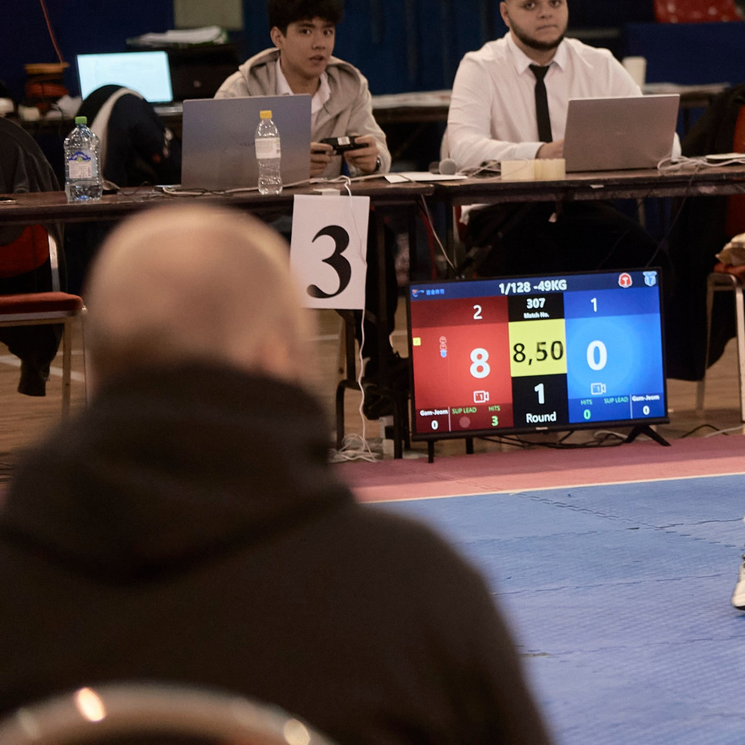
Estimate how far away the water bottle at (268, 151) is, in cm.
1535.0
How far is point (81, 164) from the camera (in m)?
15.756
